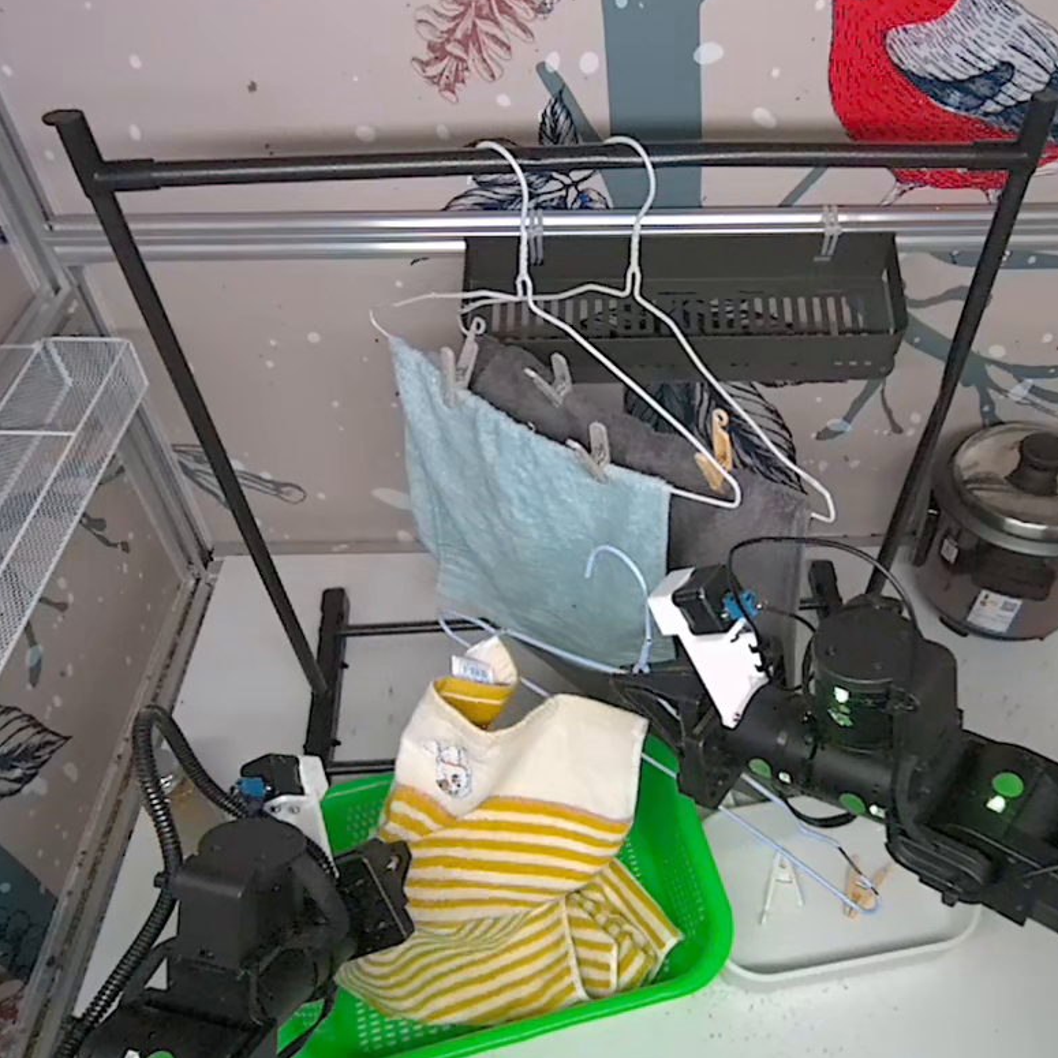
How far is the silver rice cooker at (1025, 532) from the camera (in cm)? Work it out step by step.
True size ≈ 23.7 cm
Opposite edges: (1009, 642), (1041, 421)
Apparent size = √((1041 − 1009)² + (642 − 421)²) = 223 px
Focal length ≈ 990 px
Depth = focal length × true size / apparent size = 990 × 23.7 / 223 = 105.2 cm
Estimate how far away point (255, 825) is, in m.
0.578
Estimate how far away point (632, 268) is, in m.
0.707
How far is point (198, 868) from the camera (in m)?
0.529
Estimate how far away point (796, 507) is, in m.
0.726
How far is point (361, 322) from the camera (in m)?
0.868
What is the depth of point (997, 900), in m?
0.518
